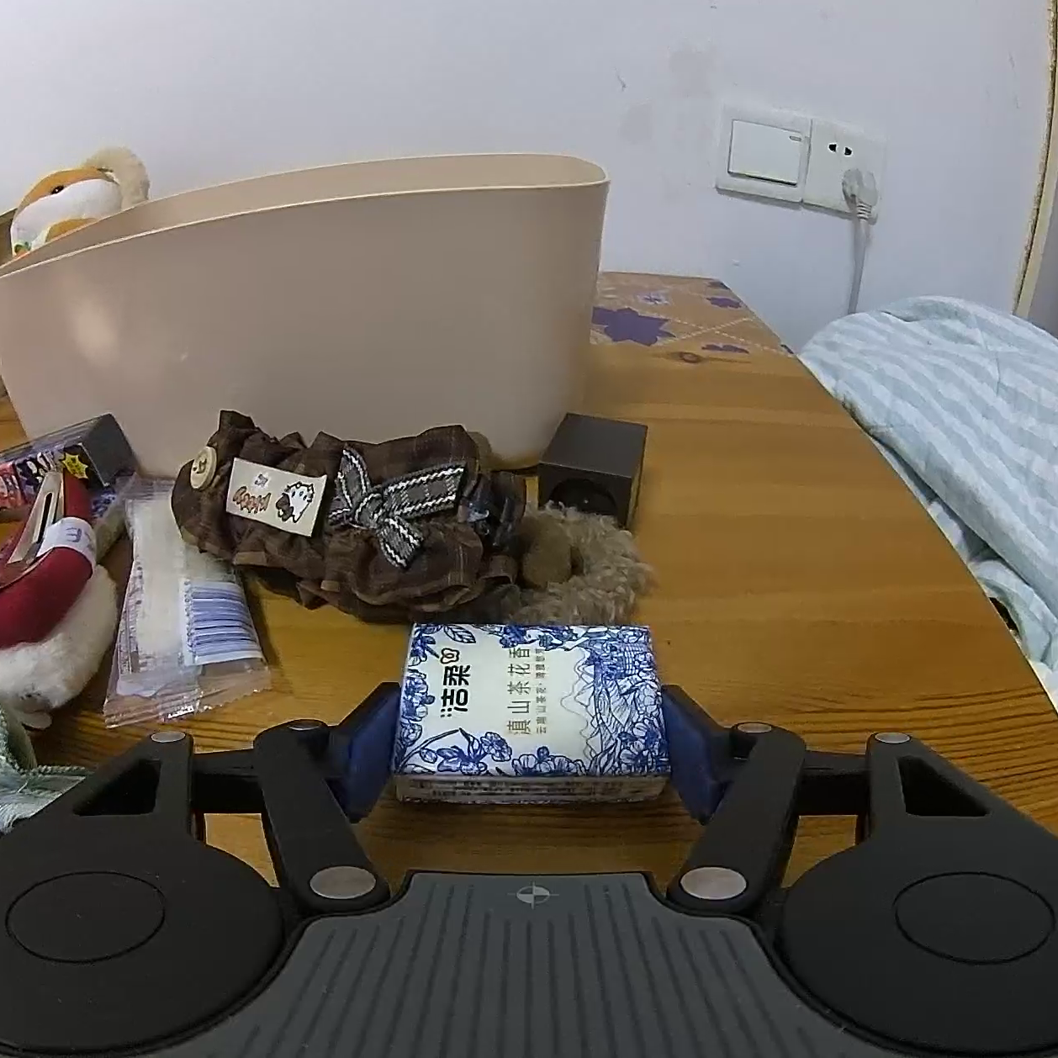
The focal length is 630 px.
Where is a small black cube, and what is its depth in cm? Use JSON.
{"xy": [589, 468], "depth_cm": 20.8}
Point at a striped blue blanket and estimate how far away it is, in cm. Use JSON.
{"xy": [1033, 468], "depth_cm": 28.0}
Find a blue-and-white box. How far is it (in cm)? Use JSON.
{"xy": [510, 714], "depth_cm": 12.6}
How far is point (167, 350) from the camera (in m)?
0.200
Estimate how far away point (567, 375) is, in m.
0.232
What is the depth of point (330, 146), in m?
0.449
